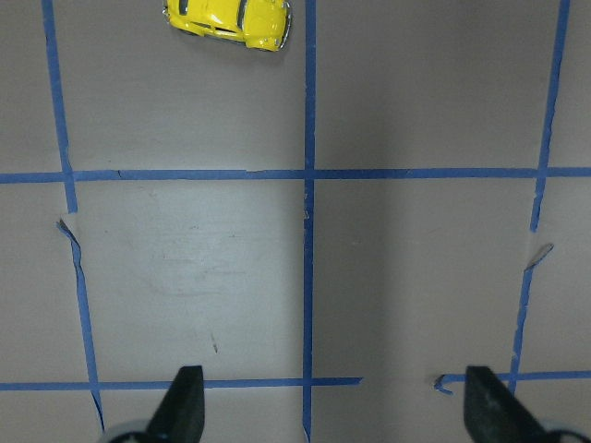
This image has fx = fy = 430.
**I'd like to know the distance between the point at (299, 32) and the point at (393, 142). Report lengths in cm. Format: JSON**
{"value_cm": 14.0}

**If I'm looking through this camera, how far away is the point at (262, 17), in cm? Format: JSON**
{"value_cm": 37.6}

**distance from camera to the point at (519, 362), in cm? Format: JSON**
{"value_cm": 50.0}

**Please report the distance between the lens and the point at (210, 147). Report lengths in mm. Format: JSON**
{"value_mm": 428}

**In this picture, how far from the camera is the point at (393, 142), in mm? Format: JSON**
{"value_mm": 433}

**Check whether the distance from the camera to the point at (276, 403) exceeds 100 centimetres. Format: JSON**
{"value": false}

